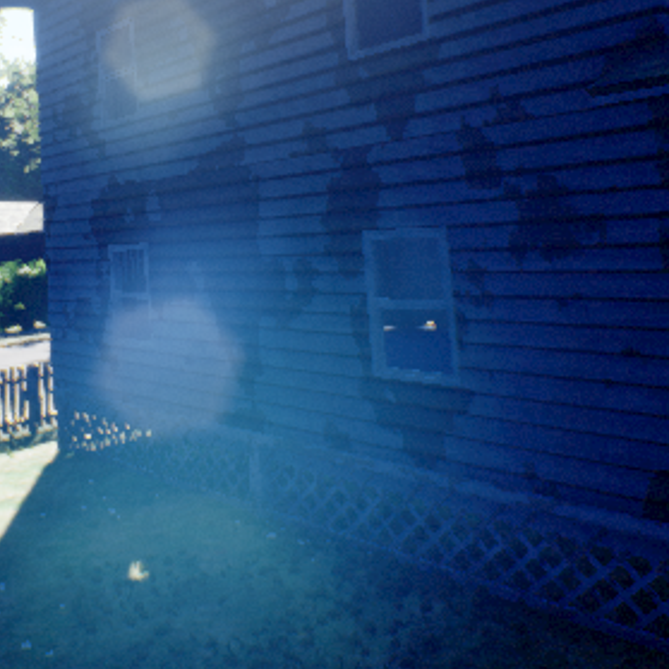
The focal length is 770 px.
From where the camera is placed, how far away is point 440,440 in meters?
8.56

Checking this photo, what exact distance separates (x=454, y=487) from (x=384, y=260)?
12.8 meters

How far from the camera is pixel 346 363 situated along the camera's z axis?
9162 millimetres

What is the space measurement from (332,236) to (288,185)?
88 cm

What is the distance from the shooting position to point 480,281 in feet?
26.1

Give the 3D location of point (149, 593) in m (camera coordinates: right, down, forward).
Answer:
(-1.96, 2.62, 8.34)

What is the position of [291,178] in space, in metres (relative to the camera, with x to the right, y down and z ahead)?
(-0.53, -1.90, 9.25)

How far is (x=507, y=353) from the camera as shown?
312 inches

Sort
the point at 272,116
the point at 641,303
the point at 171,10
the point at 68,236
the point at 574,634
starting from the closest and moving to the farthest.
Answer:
the point at 641,303 < the point at 574,634 < the point at 272,116 < the point at 171,10 < the point at 68,236

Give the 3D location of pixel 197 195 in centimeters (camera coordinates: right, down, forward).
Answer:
(-189, -192, 1036)

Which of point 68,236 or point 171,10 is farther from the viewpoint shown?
point 68,236

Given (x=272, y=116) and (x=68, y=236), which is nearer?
(x=272, y=116)

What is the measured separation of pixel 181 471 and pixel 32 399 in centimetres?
424

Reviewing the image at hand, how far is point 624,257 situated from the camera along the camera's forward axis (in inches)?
280

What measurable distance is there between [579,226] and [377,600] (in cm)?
405

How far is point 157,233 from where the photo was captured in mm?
11051

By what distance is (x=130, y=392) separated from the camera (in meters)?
12.0

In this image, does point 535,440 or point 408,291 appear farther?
point 408,291

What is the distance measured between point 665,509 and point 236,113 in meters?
6.11

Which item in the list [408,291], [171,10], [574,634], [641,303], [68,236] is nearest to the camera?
[641,303]

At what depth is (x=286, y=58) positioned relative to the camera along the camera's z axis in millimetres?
9002

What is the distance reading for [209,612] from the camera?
799 centimetres

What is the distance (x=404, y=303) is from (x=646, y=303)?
2309 millimetres
